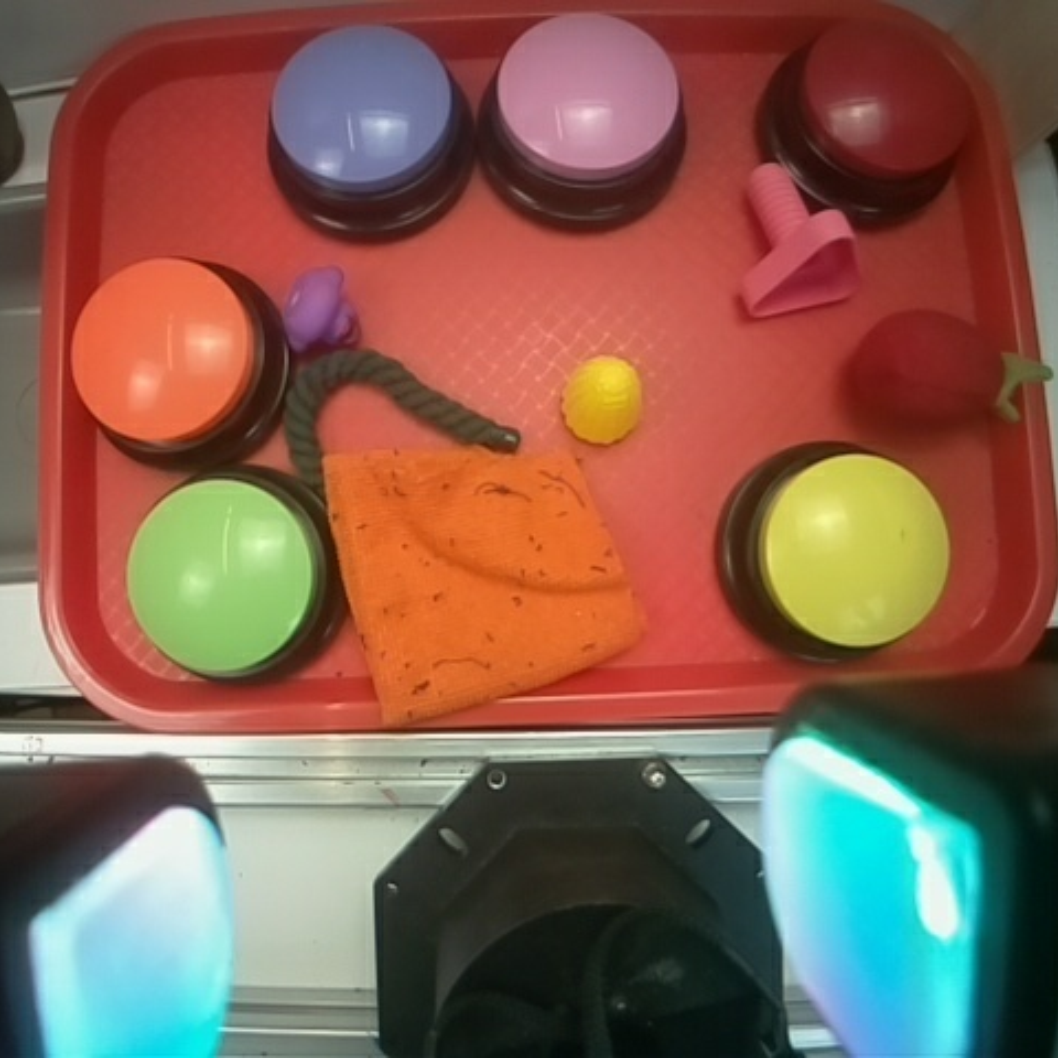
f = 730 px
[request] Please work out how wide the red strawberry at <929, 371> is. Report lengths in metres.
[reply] 0.042m
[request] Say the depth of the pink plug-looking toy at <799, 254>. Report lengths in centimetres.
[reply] 27.4cm
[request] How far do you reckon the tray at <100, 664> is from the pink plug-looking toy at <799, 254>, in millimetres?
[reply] 318mm
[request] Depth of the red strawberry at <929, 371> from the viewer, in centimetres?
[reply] 26.5cm
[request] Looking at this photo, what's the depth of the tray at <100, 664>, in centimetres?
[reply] 28.5cm
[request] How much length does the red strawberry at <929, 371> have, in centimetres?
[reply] 8.0cm
